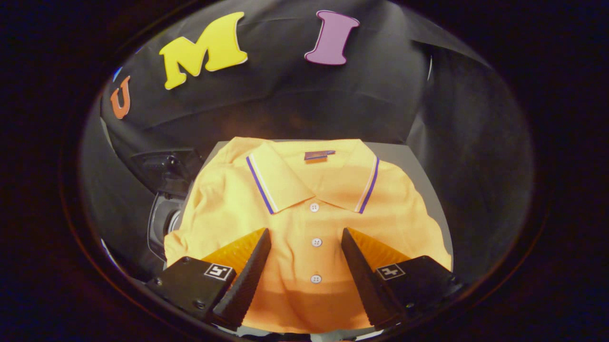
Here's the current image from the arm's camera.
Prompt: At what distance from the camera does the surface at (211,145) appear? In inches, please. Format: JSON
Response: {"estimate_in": 23}

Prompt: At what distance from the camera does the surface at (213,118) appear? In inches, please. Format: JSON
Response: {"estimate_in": 19}

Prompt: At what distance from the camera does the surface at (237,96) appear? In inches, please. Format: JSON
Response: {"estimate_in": 17}

